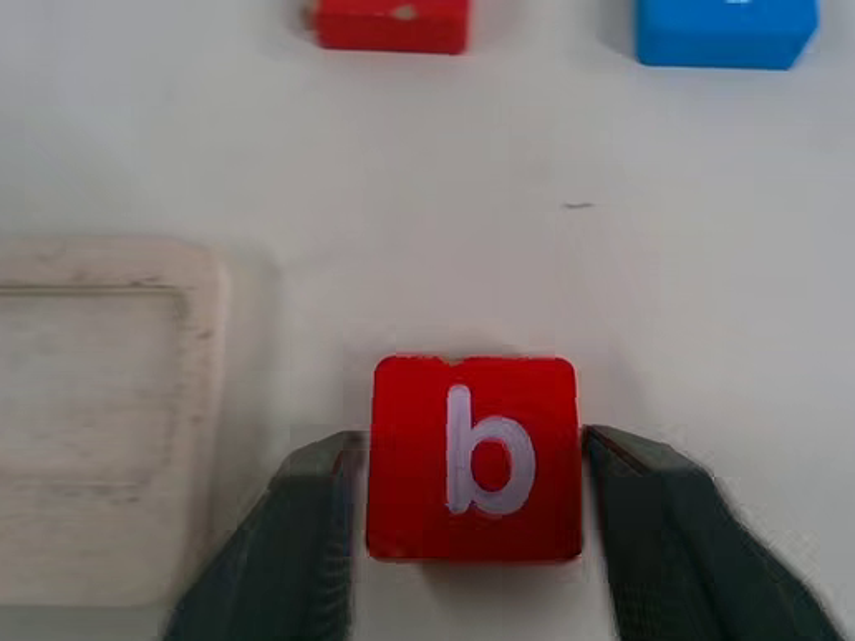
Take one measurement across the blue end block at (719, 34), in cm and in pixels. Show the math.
Actual size ≈ 3.3 cm
Edges: (637, 34), (812, 34)
Size in the image = 812 − 637 = 175 px
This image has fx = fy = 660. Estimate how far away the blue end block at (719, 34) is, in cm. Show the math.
Depth = focal length × actual size / size in the image = 660 × 3.3 / 175 = 12.4 cm
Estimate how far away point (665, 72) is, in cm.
13.2
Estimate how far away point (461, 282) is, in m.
0.12
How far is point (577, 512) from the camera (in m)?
0.10
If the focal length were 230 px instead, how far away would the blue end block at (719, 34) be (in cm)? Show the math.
Depth = focal length × actual size / size in the image = 230 × 3.3 / 175 = 4.3 cm
